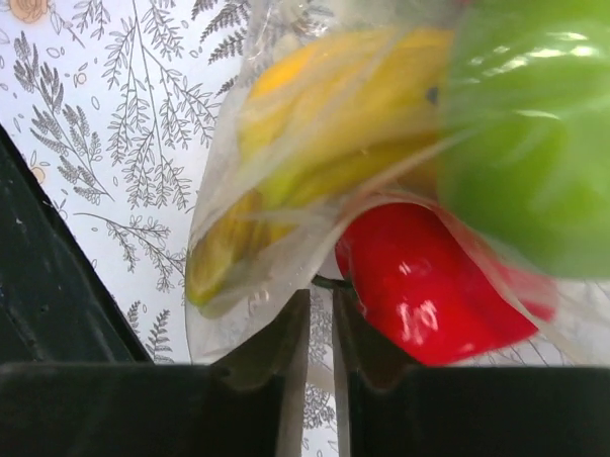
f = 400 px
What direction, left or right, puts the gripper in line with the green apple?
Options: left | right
right
